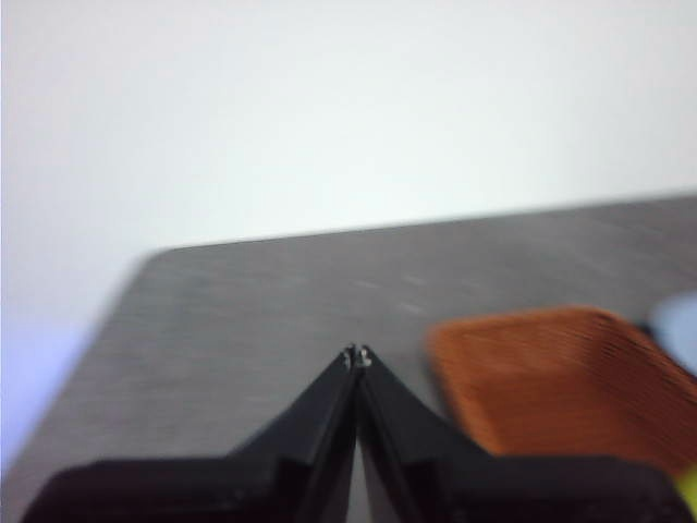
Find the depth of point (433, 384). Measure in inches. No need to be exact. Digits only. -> 20
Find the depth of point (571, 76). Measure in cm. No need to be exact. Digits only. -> 77
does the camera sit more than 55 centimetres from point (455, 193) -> Yes.
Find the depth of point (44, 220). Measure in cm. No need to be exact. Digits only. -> 77
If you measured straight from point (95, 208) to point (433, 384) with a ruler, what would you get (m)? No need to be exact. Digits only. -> 0.59
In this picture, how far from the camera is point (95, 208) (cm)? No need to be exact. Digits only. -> 78
